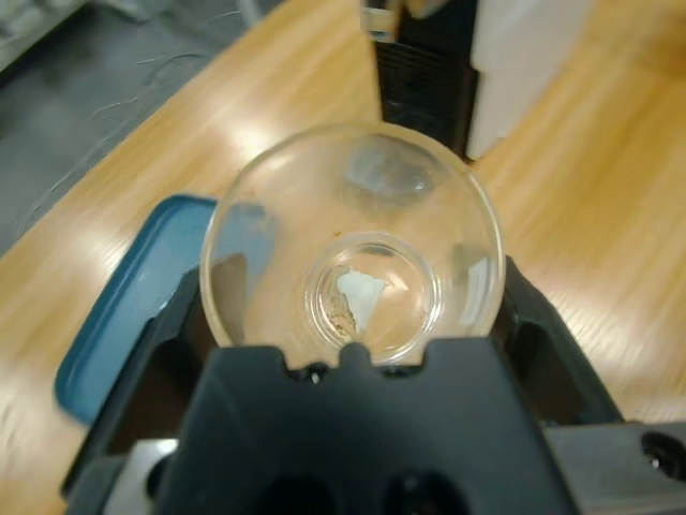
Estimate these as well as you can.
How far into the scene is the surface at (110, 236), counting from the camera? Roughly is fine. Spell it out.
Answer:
Three hundred seventy millimetres.
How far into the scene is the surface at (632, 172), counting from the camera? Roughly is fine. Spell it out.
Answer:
Two hundred seventy-one millimetres.
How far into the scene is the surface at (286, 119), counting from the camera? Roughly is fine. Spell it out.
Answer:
Three hundred eighty-six millimetres.
